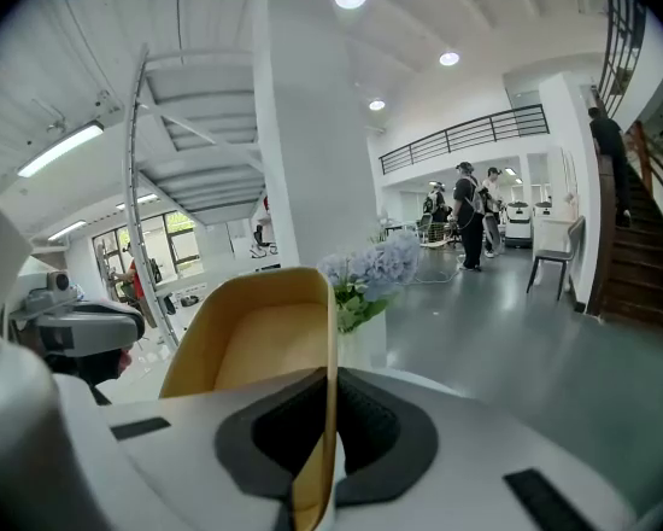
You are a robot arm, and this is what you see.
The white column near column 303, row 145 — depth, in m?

0.382 metres

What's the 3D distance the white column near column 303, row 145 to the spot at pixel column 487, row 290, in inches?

90.5 inches

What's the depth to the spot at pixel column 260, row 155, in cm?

54.7 centimetres

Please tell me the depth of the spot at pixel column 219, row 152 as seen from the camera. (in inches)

20.9 inches

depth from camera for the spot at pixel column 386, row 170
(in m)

6.198 metres

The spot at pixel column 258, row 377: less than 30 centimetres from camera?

yes

